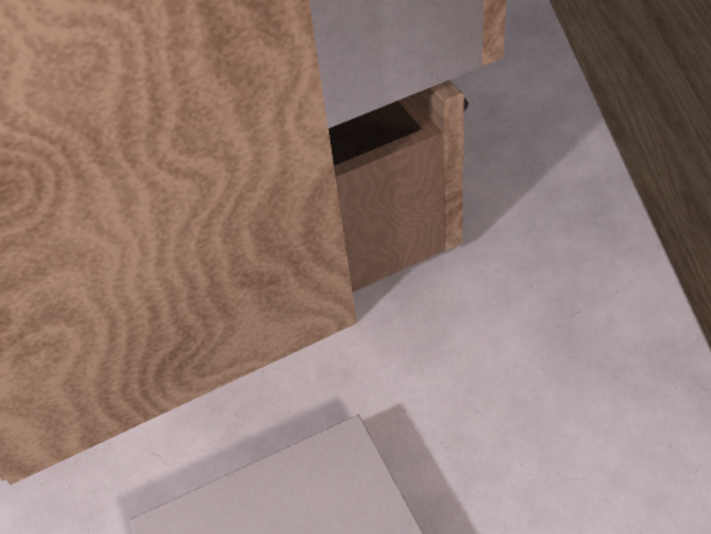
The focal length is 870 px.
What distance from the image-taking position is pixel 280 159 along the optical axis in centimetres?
40.6

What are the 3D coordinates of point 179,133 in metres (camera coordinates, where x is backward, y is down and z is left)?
(-0.369, -0.057, 0.075)

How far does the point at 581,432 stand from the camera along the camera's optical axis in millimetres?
469

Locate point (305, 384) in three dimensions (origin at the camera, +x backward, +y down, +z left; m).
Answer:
(-0.504, 0.068, 0.029)

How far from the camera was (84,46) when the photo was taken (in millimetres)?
321

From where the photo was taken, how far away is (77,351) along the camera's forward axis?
431 mm

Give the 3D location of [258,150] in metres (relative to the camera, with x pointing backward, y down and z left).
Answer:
(-0.396, -0.053, 0.044)

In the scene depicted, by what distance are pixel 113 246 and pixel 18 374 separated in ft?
0.284

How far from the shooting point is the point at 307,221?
0.444m

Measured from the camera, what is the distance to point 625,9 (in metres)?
1.975

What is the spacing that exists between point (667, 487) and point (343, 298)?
0.201 m

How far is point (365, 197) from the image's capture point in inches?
18.75

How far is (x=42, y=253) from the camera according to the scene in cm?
37.9

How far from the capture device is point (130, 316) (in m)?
0.432

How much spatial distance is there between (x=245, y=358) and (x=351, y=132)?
0.185 m
